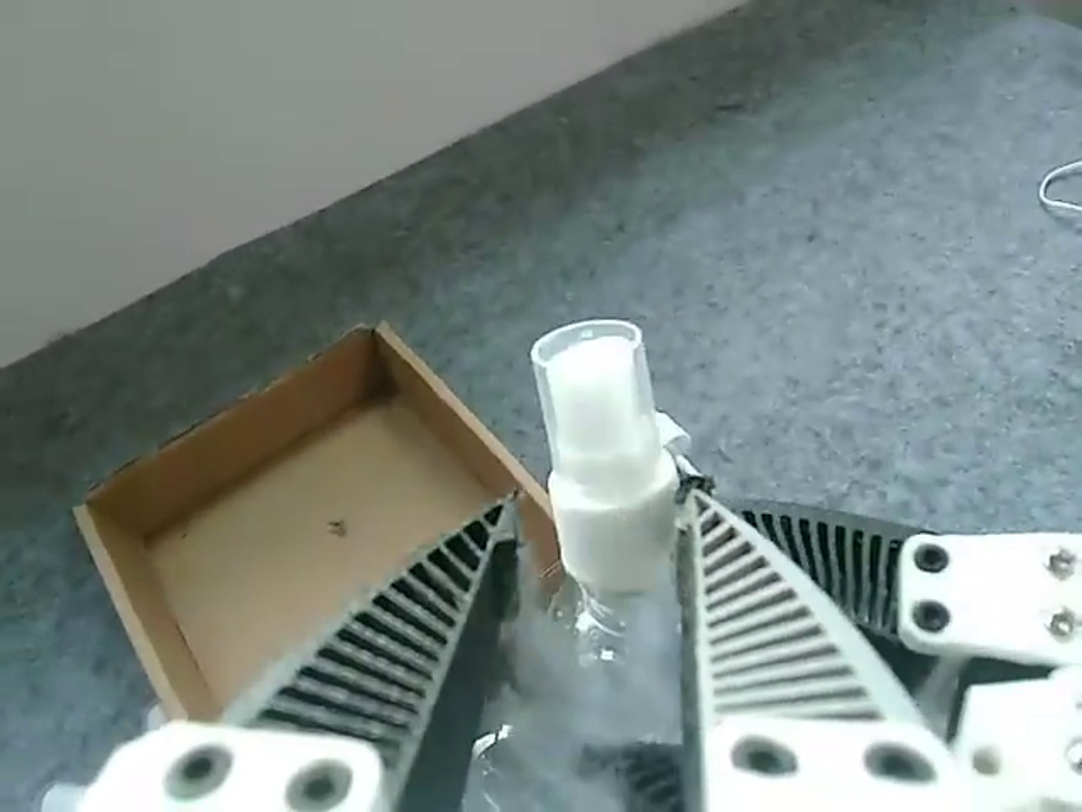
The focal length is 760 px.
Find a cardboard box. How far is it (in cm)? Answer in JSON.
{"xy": [239, 537], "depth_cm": 35.1}
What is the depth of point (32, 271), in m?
0.41
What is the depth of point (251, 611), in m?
0.33
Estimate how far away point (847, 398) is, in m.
0.37
